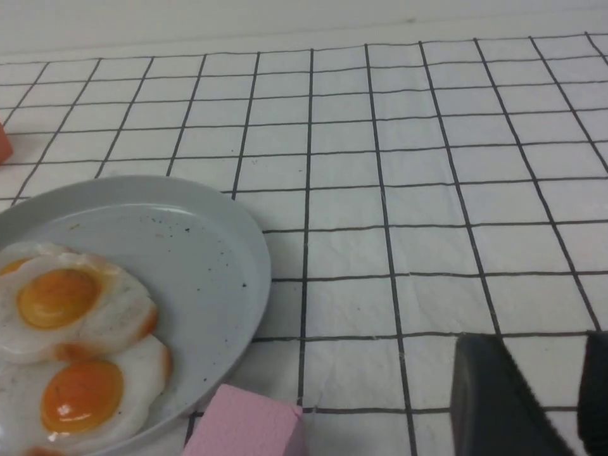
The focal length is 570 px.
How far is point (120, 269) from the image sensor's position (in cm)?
31.0

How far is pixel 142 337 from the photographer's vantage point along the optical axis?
0.28m

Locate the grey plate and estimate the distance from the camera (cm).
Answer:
(197, 240), 33.9 cm

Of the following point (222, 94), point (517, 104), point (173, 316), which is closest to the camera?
point (173, 316)

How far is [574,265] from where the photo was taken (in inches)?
12.15

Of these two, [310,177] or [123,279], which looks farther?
[310,177]

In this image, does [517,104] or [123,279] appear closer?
[123,279]

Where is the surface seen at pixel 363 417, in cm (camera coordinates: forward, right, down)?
(25.0, 2.6, 8.3)

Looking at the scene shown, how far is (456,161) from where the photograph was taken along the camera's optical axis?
0.38 metres

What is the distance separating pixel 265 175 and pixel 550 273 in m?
0.19

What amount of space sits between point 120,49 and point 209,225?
0.28 m

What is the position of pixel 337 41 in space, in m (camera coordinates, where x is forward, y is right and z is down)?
(0.530, 0.031, -0.171)

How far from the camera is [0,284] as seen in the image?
11.66 inches

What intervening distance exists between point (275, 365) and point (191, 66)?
1.075 feet

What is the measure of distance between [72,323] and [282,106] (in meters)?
0.24

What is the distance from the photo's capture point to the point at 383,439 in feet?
0.80

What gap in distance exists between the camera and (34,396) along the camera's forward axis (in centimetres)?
26.1

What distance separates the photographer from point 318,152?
0.40 m
